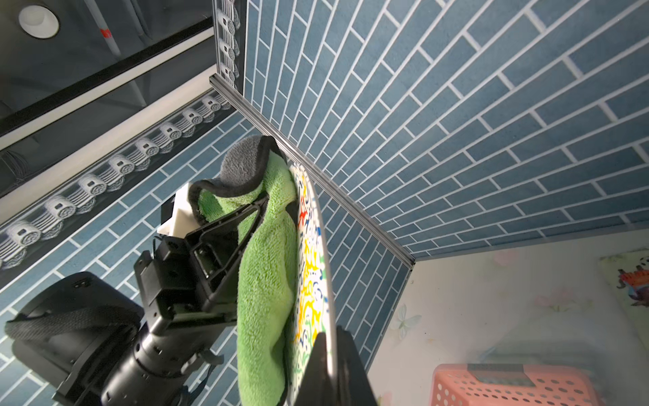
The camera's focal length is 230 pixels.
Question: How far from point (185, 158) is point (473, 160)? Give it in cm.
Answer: 74.9

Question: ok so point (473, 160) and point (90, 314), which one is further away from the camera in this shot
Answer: point (473, 160)

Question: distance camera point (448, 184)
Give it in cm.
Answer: 56.3

